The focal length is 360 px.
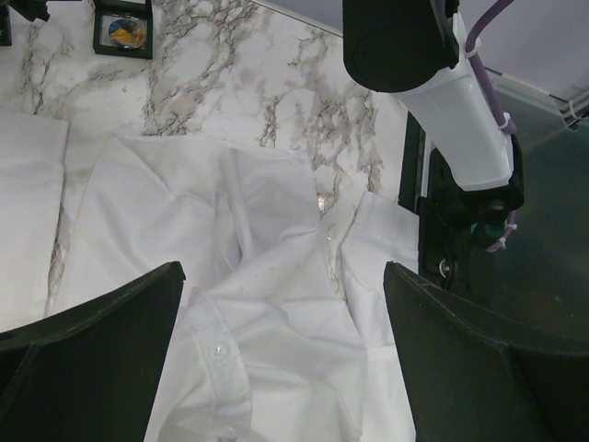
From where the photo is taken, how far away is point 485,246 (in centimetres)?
53.0

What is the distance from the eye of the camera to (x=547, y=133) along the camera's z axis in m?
0.640

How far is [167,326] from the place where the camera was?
0.439 feet

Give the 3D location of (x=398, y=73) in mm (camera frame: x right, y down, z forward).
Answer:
(68, -102, 241)

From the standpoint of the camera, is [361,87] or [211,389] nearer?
[211,389]

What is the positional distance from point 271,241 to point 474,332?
1.017 feet

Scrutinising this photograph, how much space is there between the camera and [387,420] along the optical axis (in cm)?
41.5

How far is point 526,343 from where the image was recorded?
6.9 cm

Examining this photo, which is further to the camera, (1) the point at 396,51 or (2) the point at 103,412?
(1) the point at 396,51

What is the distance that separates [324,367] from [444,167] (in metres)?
0.363

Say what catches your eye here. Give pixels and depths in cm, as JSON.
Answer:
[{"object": "small black framed case", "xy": [122, 30], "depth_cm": 45.6}]

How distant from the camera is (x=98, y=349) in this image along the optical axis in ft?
0.287

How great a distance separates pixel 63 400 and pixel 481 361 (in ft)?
0.285

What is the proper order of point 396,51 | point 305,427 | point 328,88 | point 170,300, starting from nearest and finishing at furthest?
1. point 170,300
2. point 396,51
3. point 305,427
4. point 328,88

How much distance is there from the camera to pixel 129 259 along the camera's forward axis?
38.1cm

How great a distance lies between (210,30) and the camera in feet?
1.674

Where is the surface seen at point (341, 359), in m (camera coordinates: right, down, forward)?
(0.045, 0.134, 0.359)

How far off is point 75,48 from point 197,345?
0.426 metres
